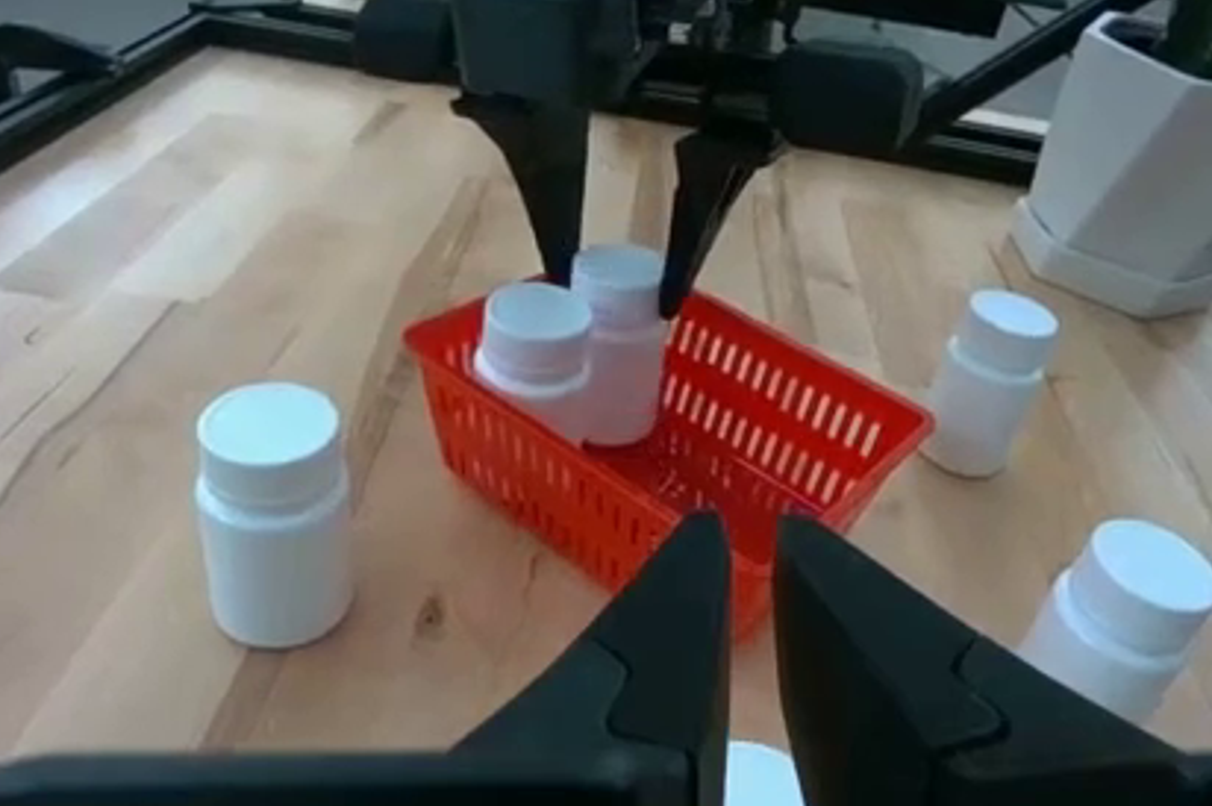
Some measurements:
Working rightmost-first in the camera view, which should be grasped before the other, the bottle at 277,483 or the cap at 1145,583?
Answer: the cap
Is pulling the cap at 1145,583 to the right in the photo a way to move it away from the bottle at 277,483?
Answer: yes
